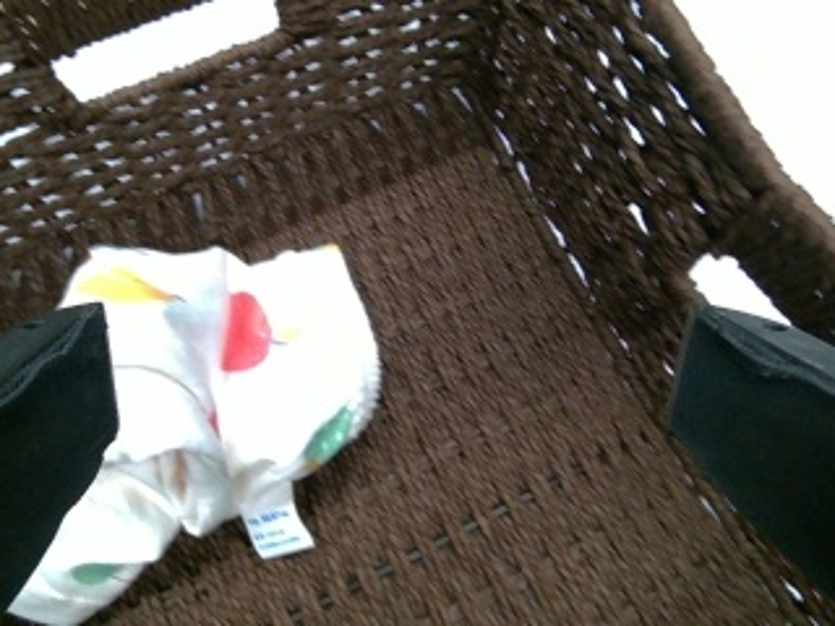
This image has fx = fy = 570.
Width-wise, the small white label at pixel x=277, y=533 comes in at 0.02 metres.
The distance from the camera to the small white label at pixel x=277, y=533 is 0.20 metres.
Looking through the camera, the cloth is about 0.20 metres away.
